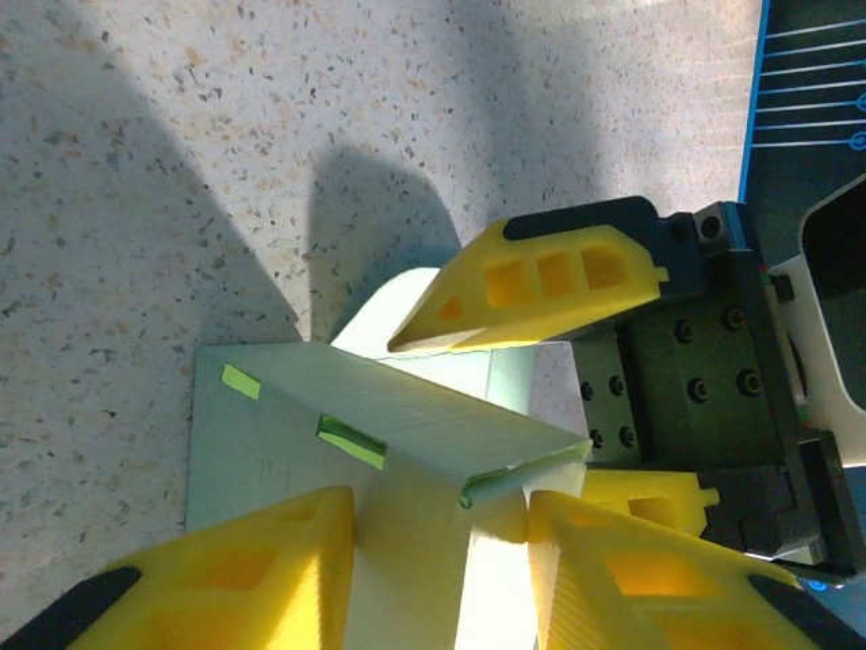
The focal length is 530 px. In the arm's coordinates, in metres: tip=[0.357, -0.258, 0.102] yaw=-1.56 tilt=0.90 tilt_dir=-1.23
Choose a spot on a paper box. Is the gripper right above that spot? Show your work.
Paper box: pixel (290, 416)
Going straight down, the gripper lands at: (440, 517)
Offset right in the picture ≈ -0.005 m
Offset up in the picture ≈ 0.011 m
Picture right, in the arm's axes = (cos(yaw), sin(yaw)) = (cos(-1.56), sin(-1.56)) = (0.011, -1.000)
Picture up, in the arm's axes = (-sin(yaw), cos(yaw)) = (1.000, 0.011)
Move = offset right * picture right + offset up * picture up = -0.005 * (0.011, -1.000) + 0.011 * (1.000, 0.011) = (0.011, 0.005) m
New position = tip + move = (0.357, -0.258) + (0.011, 0.005) = (0.368, -0.253) m
Distance to move = sqrt(0.011^2 + 0.005^2) = 0.012 m
Lined up (within 0.02 m)? 0.012 < 0.02, so yes
